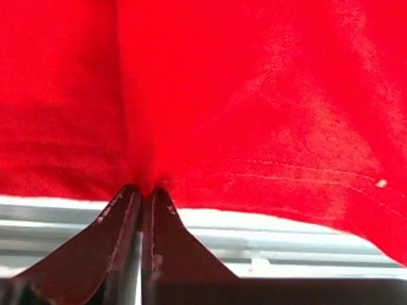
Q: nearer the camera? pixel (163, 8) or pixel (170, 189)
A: Pixel (163, 8).
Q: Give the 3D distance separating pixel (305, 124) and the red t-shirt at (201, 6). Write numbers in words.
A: Five centimetres.
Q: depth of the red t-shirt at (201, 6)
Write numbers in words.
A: Twelve centimetres.
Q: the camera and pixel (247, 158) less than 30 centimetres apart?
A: Yes.
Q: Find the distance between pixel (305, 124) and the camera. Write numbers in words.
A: Fourteen centimetres.
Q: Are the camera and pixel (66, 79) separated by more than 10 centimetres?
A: Yes.
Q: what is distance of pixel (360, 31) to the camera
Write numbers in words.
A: Thirteen centimetres.
